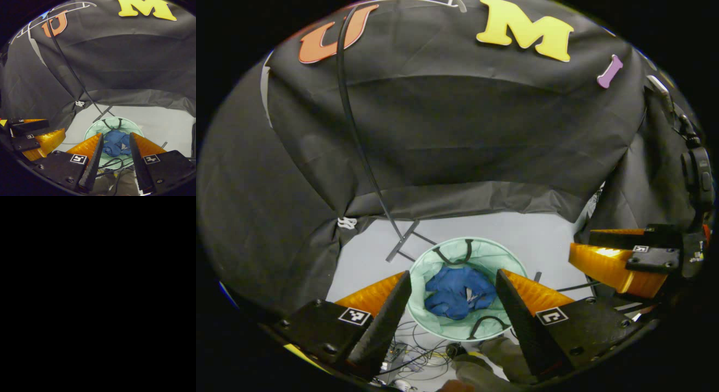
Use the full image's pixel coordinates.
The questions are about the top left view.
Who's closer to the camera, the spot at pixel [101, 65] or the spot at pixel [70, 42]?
spot at pixel [70, 42]

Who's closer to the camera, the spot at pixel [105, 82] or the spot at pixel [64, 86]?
spot at pixel [105, 82]

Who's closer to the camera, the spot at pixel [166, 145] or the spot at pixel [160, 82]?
spot at pixel [166, 145]

